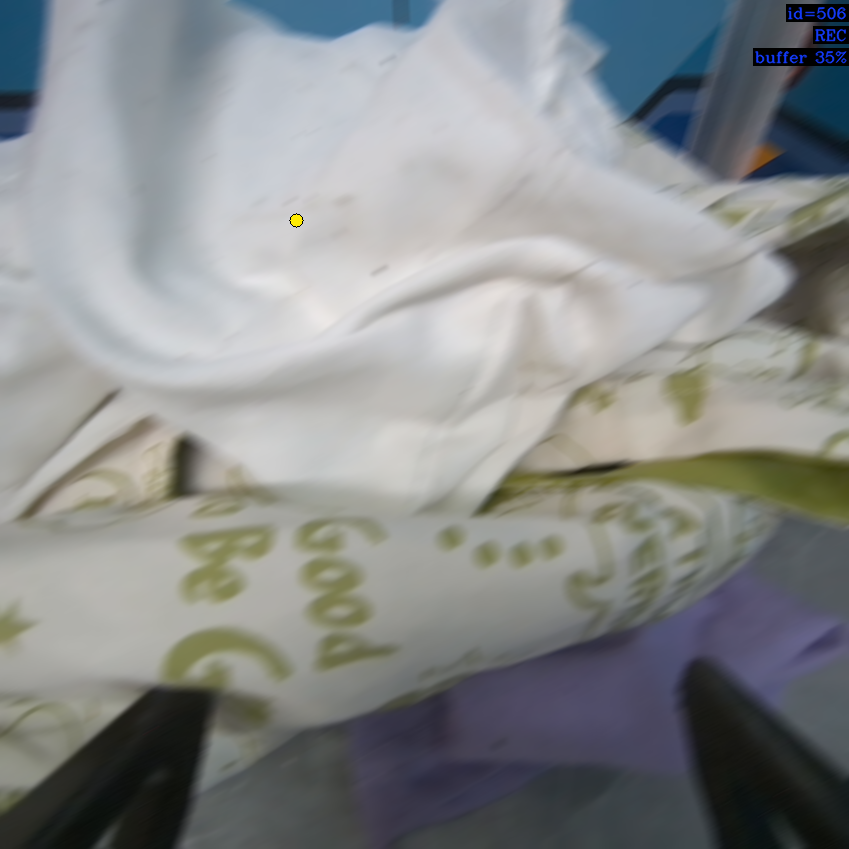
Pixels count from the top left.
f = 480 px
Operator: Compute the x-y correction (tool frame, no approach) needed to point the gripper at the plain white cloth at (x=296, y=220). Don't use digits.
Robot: Left by four centimetres, then up by seven centimetres
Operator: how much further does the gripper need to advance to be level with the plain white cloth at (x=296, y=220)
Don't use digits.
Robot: Seven centimetres
